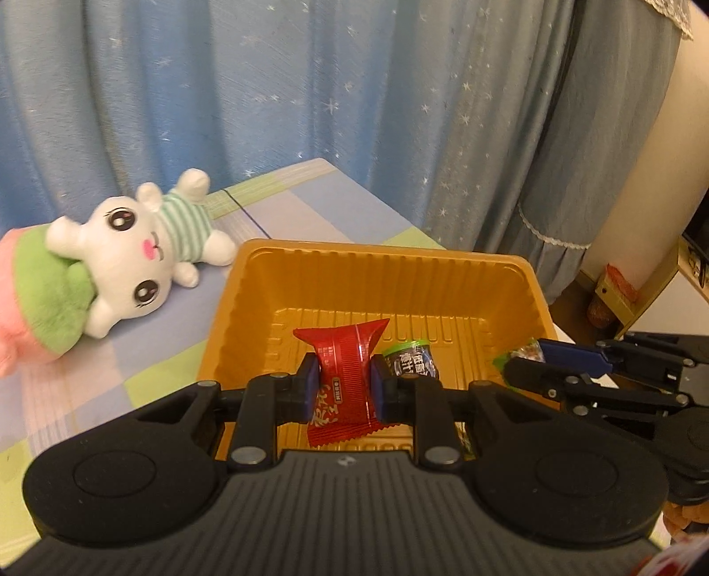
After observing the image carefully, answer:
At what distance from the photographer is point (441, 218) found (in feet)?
3.983

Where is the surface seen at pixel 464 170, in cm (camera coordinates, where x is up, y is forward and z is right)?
(38.7, 106.3, 41.5)

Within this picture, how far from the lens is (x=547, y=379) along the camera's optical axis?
150 mm

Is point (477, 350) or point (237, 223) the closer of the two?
point (477, 350)

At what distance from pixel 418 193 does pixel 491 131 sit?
0.426 m

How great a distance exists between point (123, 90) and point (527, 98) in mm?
1117

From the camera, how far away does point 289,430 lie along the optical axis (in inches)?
9.41

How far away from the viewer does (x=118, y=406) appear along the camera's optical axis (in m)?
0.236

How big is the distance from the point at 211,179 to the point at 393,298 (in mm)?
409

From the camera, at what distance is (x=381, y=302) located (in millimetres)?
314

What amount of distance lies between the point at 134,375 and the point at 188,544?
0.290 meters

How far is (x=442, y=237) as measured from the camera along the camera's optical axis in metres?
1.284

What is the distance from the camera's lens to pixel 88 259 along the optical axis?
0.783 ft

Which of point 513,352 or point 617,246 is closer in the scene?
point 513,352

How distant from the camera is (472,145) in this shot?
0.994m

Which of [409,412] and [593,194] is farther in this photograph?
[593,194]

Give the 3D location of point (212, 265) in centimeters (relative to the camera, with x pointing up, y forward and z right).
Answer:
(1.8, 36.0, -15.3)

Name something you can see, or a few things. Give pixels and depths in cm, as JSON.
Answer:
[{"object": "white plush rabbit", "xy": [146, 247], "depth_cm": 27.1}, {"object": "red snack packet", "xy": [346, 377], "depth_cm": 14.8}, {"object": "orange plastic tray", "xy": [380, 275], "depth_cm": 29.6}]
